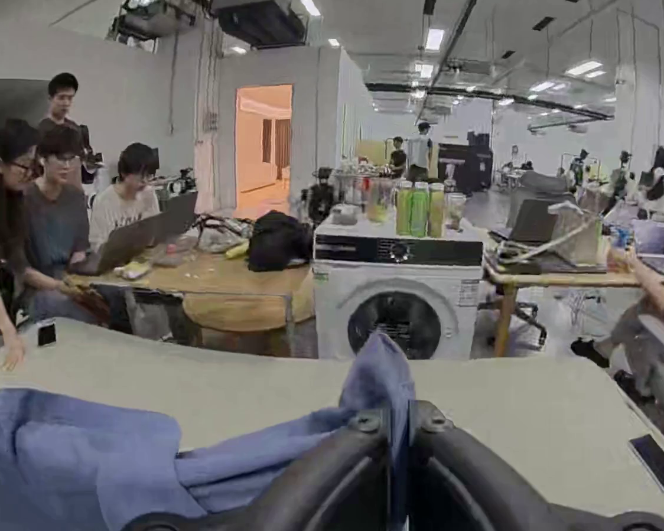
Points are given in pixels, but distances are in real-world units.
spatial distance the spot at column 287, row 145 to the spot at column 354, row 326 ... 5.43 metres.
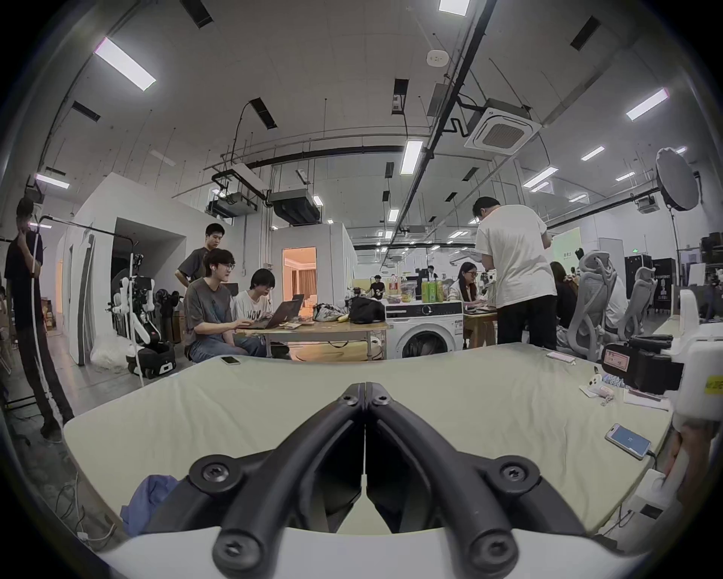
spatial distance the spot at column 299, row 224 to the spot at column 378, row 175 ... 3.35 metres.
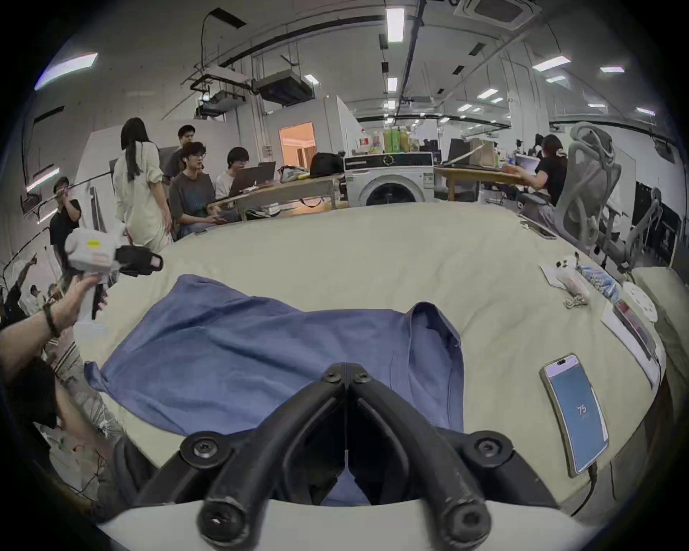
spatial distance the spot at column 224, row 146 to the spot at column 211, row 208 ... 4.79 metres.
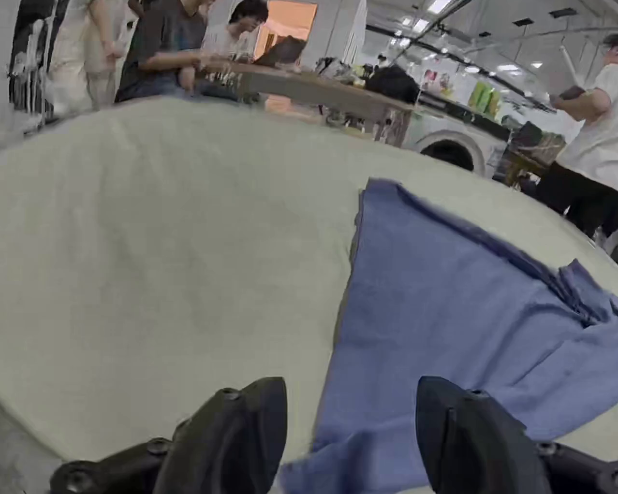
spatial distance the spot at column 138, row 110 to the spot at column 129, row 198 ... 0.57 metres.
